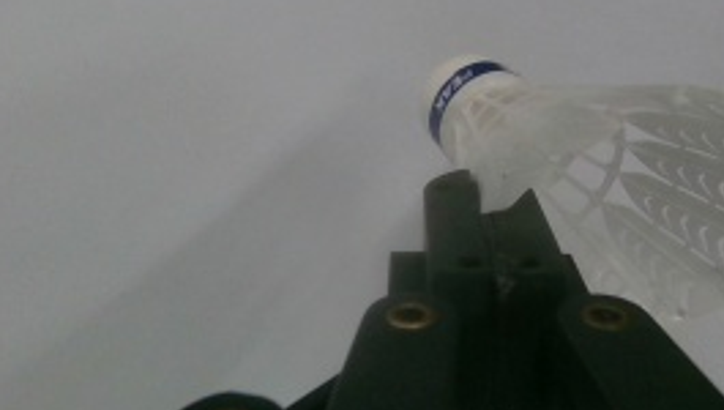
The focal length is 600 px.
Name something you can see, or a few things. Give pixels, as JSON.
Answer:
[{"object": "shuttlecock", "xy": [599, 179]}]

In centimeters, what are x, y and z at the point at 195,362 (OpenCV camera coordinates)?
(-4.0, 3.8, 14.8)

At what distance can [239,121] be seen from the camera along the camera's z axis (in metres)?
0.192

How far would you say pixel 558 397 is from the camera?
0.071 meters

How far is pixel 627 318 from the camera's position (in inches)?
2.69

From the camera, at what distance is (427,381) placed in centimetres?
6.0

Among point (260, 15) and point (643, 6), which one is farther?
point (643, 6)

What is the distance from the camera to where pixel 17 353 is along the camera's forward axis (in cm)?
14.2

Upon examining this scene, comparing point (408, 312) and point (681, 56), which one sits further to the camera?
point (681, 56)

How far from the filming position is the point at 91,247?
159mm

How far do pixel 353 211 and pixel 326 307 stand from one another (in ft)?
0.107

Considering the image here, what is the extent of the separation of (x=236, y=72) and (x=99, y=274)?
0.081 meters

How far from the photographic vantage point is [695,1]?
0.968 feet

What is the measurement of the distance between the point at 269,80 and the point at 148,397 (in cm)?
10.8

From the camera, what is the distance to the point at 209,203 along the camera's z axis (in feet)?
0.568

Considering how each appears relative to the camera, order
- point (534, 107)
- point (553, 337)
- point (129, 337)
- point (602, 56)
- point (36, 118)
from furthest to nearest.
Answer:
1. point (602, 56)
2. point (36, 118)
3. point (129, 337)
4. point (534, 107)
5. point (553, 337)

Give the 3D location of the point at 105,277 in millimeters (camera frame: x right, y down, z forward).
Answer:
(-64, 18, 156)
